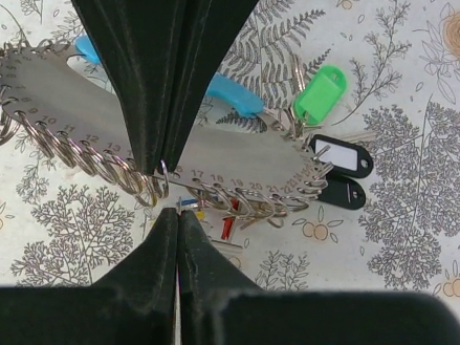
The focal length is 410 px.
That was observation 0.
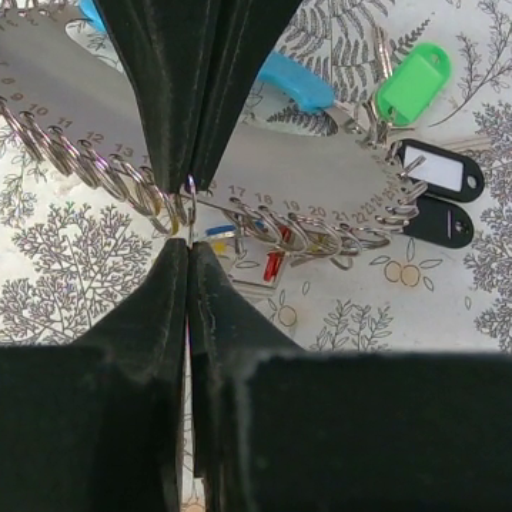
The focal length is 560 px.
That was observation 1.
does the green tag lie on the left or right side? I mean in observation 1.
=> right
